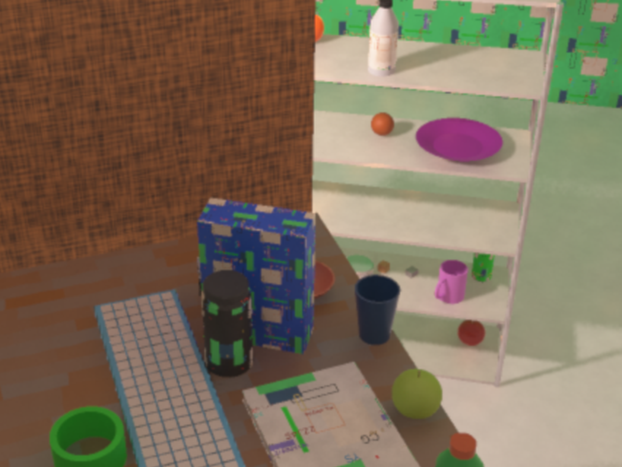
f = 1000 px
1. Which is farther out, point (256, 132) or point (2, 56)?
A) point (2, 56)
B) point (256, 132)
B) point (256, 132)
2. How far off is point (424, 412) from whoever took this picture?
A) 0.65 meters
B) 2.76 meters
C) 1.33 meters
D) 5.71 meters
C) 1.33 meters
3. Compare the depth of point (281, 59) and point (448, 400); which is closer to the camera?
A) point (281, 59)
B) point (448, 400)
A) point (281, 59)
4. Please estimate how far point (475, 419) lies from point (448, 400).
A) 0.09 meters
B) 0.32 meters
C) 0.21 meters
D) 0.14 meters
A) 0.09 meters
